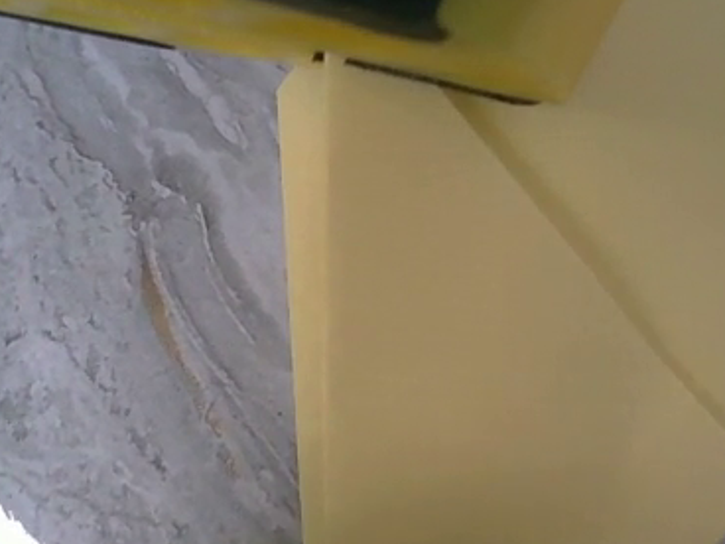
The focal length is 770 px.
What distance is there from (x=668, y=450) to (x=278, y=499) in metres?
0.058

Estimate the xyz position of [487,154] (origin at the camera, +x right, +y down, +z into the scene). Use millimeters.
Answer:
(19, -17, 117)

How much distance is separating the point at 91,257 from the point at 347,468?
0.054 metres

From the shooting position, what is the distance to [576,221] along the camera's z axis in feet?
0.383

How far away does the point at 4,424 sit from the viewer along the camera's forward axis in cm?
12.1

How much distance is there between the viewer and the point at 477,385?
113 mm

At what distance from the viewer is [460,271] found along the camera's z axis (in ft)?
0.379

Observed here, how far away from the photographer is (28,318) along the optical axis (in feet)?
0.408

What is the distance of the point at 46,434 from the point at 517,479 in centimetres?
7.4

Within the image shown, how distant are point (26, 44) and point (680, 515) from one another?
13.0cm

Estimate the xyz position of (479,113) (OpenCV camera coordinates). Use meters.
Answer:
(0.018, -0.024, 0.119)

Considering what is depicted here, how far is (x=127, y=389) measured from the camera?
12.1 cm

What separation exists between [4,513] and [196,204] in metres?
0.058

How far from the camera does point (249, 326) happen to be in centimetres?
12.1

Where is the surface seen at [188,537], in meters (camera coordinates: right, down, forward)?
(-0.027, 0.041, 0.115)

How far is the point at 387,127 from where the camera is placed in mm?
117

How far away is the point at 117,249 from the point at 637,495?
8.9cm

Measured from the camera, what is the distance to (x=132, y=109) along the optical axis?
129 mm
